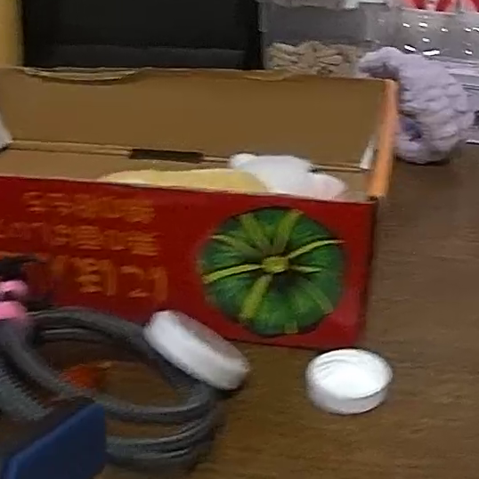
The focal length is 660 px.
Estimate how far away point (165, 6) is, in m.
0.581
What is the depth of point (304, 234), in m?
0.255
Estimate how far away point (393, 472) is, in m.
0.220
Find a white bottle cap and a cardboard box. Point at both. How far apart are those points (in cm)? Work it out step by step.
White bottle cap: pixel (345, 378), depth ≈ 25.0 cm
Cardboard box: pixel (262, 266), depth ≈ 26.4 cm
Gap in the image plane ≈ 5.4 cm
Depth gap = 26.4 − 25.0 = 1.4 cm
Distance = √(gap in the image plane² + depth gap²) = √(5.4² + 1.4²) = 5.6 cm
